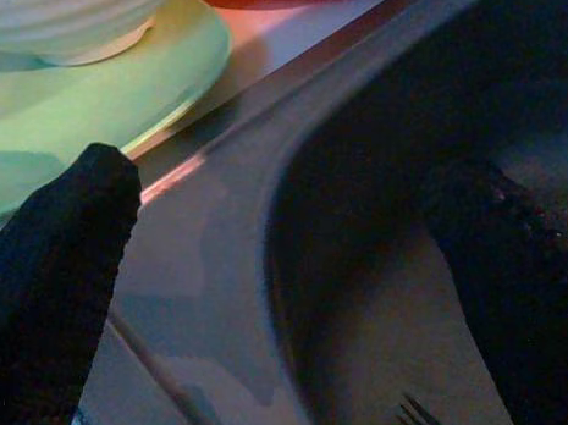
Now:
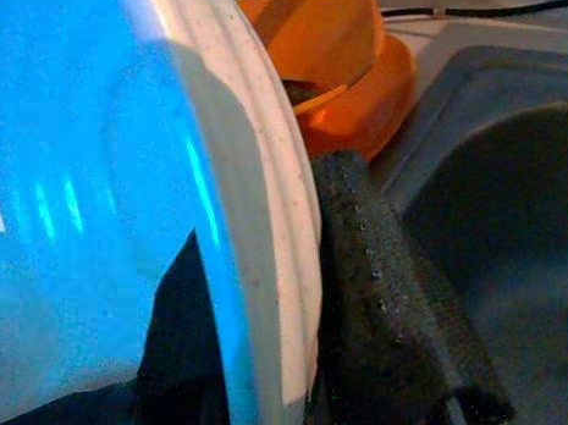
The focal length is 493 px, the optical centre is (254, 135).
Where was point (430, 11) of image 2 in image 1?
out of view
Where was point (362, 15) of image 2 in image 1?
out of view
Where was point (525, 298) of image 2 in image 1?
[543, 175]
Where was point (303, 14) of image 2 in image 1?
out of view
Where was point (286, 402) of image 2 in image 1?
out of view
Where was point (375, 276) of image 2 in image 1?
on the gripper
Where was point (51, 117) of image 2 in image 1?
out of view
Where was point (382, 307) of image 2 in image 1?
on the gripper
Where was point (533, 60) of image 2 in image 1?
out of view
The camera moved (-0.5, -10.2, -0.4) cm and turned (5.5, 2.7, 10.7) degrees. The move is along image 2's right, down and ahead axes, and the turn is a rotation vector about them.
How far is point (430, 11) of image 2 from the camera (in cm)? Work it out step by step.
Match in image 1: out of view, so can't triangulate
Depth by eye: about 42.8 cm
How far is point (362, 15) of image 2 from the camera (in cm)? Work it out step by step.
Match in image 1: out of view, so can't triangulate
Depth by eye: about 34.8 cm
